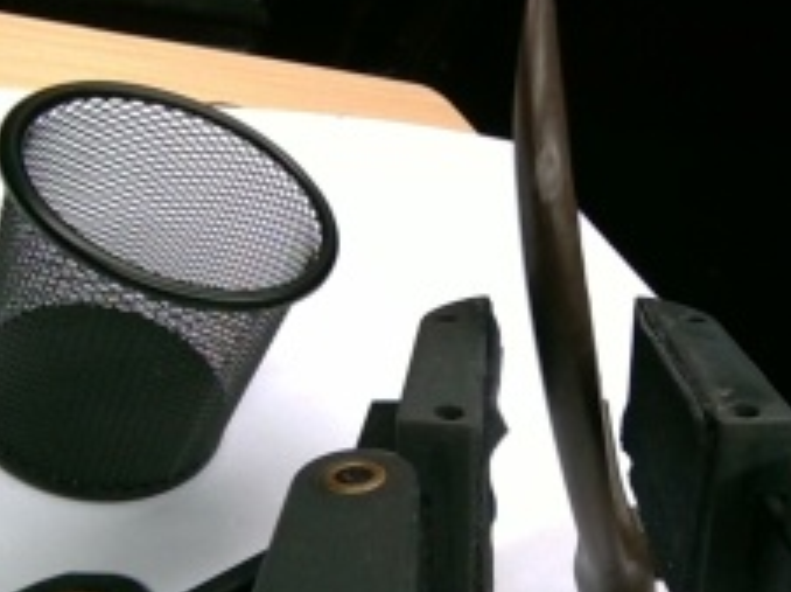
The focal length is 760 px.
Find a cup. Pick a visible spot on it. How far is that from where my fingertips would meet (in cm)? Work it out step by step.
Where the fingertips would meet: pixel (578, 378), depth ≈ 11.2 cm
Cup: pixel (162, 250), depth ≈ 25.3 cm
Forward = object depth - fingertip depth = 25.3 - 11.2 = 14.1 cm
Right of the fingertips ≈ -12.6 cm
Down from the fingertips ≈ -4.0 cm
Total distance = sqrt(forward^2 + right^2 + down^2) = sqrt(14.1^2 + (-12.6)^2 + (-4.0)^2) = 19.3 cm
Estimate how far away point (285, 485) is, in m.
0.285
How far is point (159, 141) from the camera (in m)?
0.238
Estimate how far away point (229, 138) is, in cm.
24.4
